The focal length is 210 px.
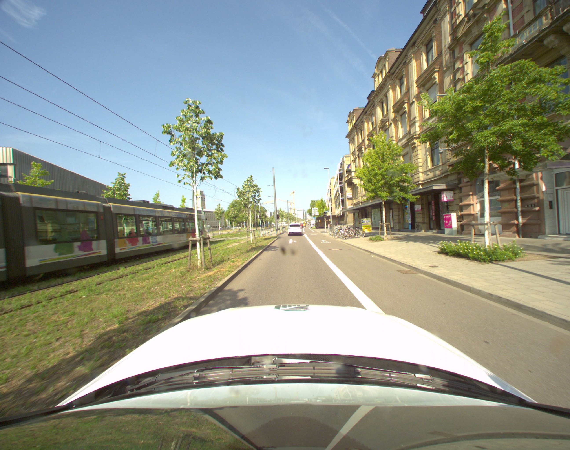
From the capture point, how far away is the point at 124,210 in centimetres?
1122

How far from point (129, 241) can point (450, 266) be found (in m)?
14.1

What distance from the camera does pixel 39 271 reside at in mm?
7215

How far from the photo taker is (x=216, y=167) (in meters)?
7.52

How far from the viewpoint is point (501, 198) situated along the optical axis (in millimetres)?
11227

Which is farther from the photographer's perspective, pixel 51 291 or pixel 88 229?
pixel 88 229

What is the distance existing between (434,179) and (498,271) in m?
13.7

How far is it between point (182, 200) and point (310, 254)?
41119mm

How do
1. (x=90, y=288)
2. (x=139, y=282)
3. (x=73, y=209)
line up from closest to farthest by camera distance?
1. (x=90, y=288)
2. (x=139, y=282)
3. (x=73, y=209)

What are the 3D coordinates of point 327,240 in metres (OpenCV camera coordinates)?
(3.36, 1.42, 18.73)

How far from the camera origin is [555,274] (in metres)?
4.72

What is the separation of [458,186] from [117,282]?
18.6 metres

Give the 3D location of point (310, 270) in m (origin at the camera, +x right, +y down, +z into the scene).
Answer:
(0.70, 1.50, 6.93)

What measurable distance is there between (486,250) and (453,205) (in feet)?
32.6

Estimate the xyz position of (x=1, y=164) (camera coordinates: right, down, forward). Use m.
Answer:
(-50.92, -10.37, 37.82)

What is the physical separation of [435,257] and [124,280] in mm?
10431

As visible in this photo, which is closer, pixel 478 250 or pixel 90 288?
pixel 90 288

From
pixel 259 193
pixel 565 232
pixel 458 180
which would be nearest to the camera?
pixel 565 232

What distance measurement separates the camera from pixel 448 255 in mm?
7862

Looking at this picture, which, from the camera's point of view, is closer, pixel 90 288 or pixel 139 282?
pixel 90 288

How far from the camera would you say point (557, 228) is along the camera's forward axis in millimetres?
9846

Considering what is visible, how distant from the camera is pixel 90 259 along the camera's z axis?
29.7 ft

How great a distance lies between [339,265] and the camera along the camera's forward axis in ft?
25.2
